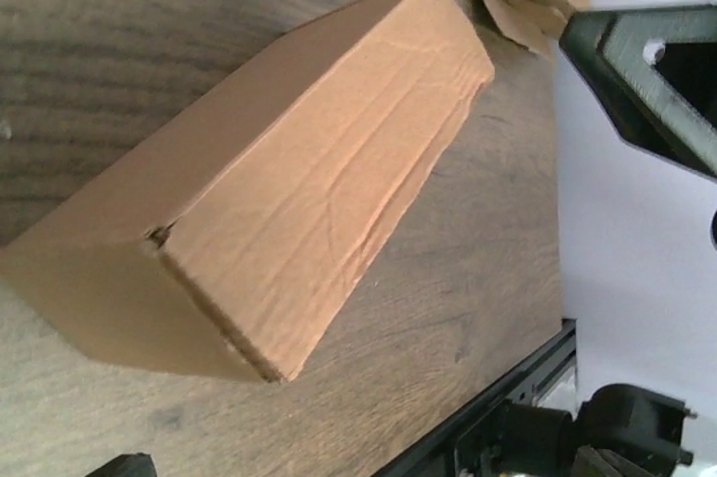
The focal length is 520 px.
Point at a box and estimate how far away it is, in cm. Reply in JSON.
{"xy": [210, 257], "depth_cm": 12.0}
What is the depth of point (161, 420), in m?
0.212
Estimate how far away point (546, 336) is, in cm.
63.8
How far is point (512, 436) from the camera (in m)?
0.459
